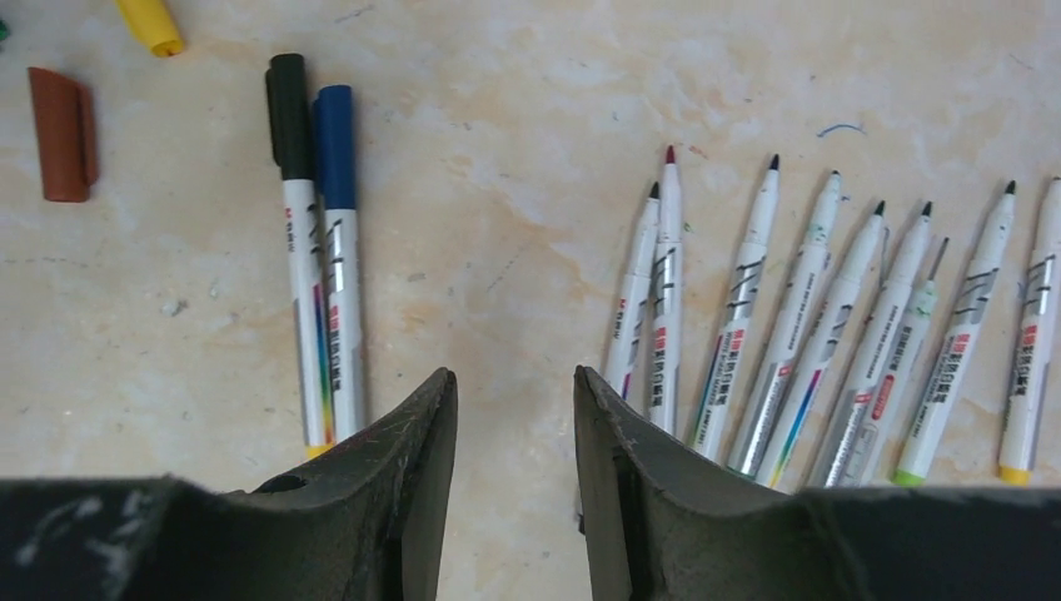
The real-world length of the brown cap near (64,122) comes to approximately 0.04 meters.
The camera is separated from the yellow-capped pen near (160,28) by 0.17 meters.
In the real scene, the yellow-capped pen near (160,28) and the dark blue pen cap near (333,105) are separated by 0.06 meters, point to point.
